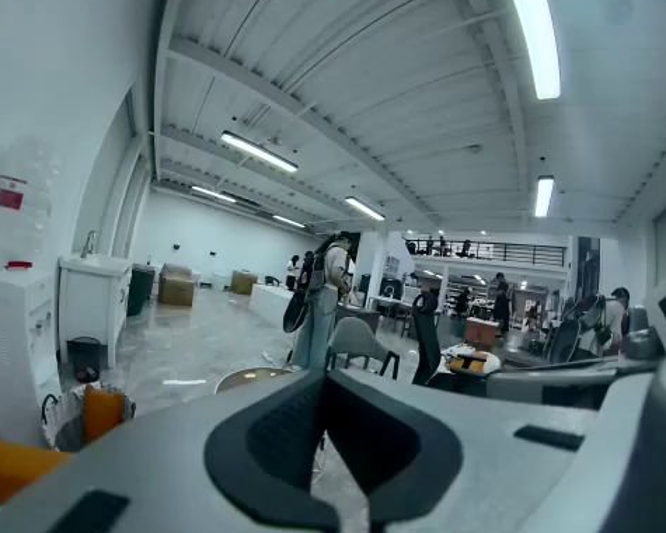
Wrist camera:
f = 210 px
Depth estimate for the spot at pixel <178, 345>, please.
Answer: approximately 193.9 cm
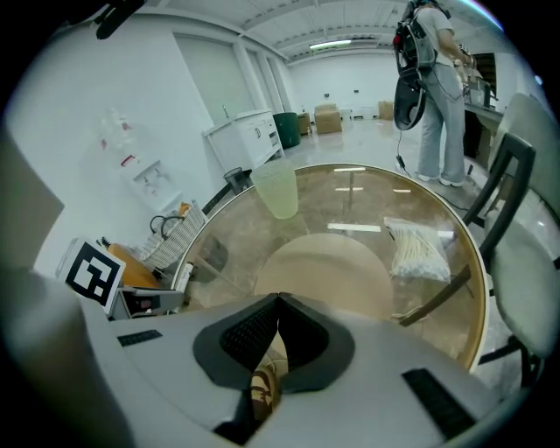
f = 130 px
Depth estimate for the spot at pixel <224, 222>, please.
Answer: approximately 35.6 cm
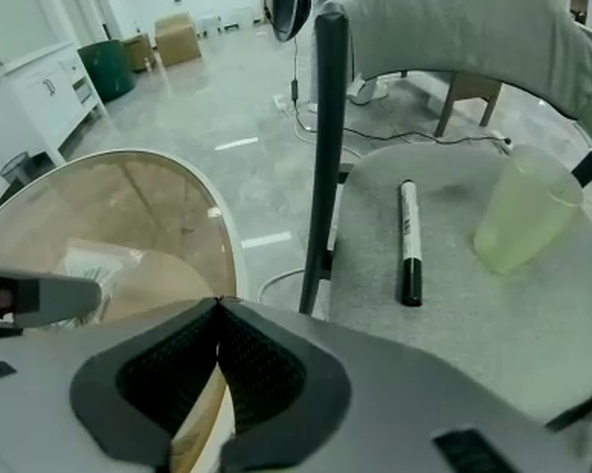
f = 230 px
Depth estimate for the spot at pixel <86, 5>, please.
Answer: approximately 132.8 cm
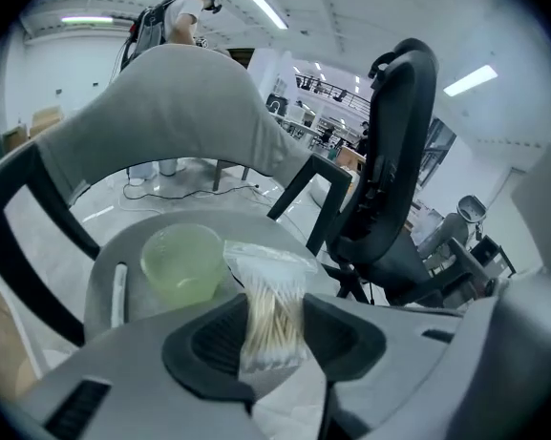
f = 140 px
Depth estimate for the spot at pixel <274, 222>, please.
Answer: approximately 38.4 cm
